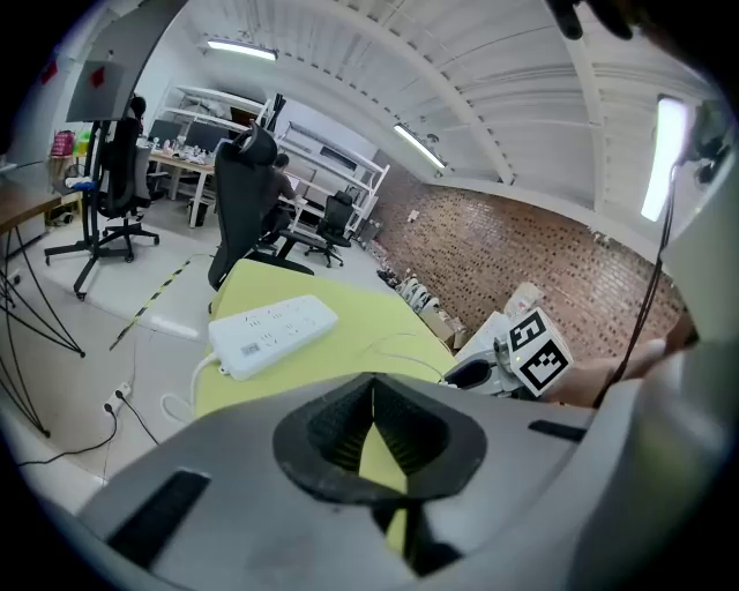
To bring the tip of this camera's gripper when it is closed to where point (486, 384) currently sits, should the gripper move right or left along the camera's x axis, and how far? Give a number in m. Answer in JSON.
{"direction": "right", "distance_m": 0.154}

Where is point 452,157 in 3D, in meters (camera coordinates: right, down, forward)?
(1.674, -2.717, 2.868)

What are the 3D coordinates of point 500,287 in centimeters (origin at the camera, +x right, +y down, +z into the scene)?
(182.7, -2.9, 211.5)

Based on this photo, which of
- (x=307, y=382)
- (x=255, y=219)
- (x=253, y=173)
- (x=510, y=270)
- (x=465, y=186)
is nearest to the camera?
(x=307, y=382)

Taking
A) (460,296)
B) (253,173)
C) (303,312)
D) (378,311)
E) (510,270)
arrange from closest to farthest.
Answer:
(303,312) → (378,311) → (253,173) → (510,270) → (460,296)

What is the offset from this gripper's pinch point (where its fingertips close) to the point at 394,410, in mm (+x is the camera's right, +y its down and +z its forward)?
(5, 12, -27)

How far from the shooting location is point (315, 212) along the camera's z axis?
2731 mm

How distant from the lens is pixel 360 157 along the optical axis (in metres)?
2.63

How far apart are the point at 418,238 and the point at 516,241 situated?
6.666 ft

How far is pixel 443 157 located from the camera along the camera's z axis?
304.7cm

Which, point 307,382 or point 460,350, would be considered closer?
point 307,382

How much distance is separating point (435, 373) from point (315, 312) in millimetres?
333

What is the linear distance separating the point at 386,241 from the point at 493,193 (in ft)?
9.35

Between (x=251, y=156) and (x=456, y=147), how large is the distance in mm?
3480

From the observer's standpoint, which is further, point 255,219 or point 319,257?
point 319,257

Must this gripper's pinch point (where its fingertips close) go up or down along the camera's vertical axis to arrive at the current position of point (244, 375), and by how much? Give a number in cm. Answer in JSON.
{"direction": "down", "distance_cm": 5.6}

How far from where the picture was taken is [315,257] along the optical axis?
266.7 centimetres

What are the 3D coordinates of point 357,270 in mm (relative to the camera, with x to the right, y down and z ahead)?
(-236, -360, 3196)

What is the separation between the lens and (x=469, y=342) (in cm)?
197.4

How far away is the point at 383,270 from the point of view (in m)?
4.17

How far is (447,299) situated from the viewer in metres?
2.80

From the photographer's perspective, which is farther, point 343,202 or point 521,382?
point 343,202

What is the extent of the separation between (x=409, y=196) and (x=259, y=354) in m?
5.07

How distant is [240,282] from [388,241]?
4.53 meters

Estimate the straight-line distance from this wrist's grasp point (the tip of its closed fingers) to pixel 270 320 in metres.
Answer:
0.22

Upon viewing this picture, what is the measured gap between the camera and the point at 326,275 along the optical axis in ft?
7.73

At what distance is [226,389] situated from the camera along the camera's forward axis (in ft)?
0.52
